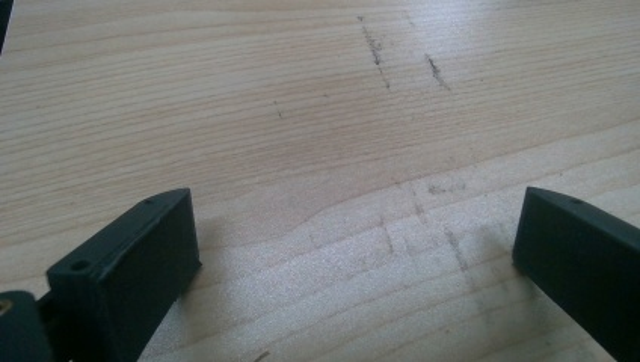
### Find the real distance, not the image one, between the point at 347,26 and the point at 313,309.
116mm.

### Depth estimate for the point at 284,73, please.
130mm.

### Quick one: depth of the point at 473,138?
116mm.

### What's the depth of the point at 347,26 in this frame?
142mm.

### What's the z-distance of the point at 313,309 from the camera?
91mm.

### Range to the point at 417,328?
89mm.

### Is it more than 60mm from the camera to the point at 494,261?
Yep.

